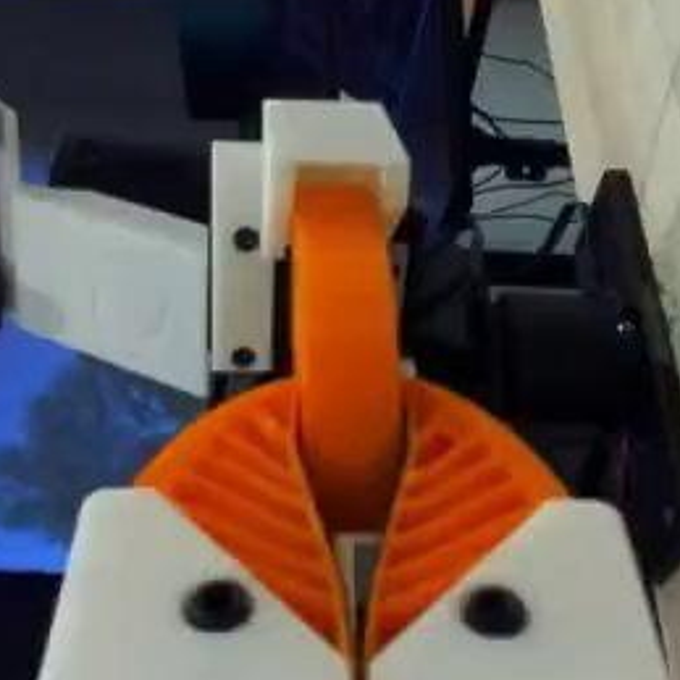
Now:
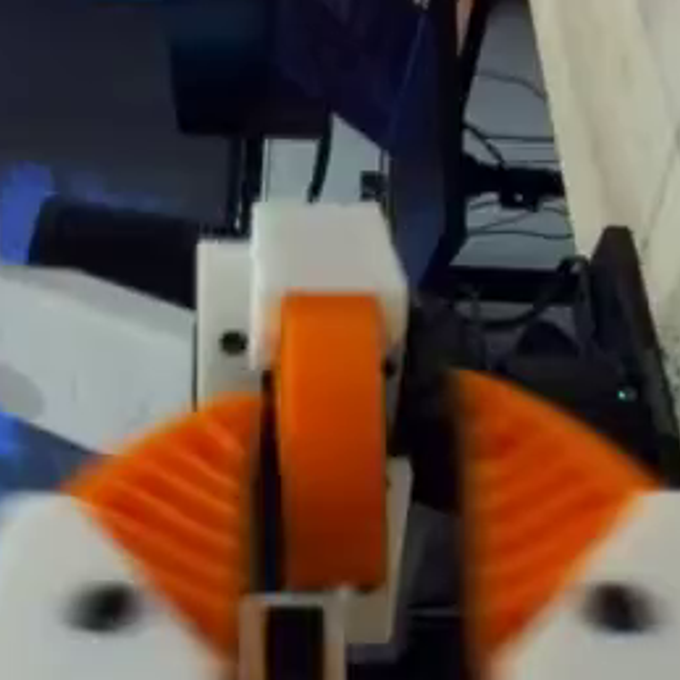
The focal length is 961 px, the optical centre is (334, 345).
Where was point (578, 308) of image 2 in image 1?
[580, 251]
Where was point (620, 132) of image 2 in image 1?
[619, 80]
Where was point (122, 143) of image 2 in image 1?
[132, 132]
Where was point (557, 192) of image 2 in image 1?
[562, 161]
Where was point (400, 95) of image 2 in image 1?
[407, 69]
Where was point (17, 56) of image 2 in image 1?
[28, 47]
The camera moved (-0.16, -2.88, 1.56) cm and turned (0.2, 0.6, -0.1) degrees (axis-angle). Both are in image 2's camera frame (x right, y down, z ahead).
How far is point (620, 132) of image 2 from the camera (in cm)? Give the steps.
In image 1: (619, 80)
Lens distortion: small
Without the rotation = (619, 80) rotated by (-0.2, -0.6, 0.1) degrees = (608, 85)
Parallax in y = 85 − 132 = -47 px
Pixels from centre = 85 − 345 = -260 px
Depth = (focal length × move down − pixels from centre × move ahead) ÷ parallax = (961 × (-2.88) − (-260) × 1.56) ÷ (-47) = (-2767.68 − (-405.6)) ÷ (-47) = -2362.08 ÷ (-47) = 50.3 cm
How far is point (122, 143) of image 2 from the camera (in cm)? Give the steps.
In image 1: (132, 132)
Lens distortion: small
Without the rotation = (132, 132) rotated by (-0.2, -0.6, 0.1) degrees = (122, 135)
Parallax in y = 135 − 143 = -8 px, too small to triangulate
Depth by eye ≈ 295.7 cm
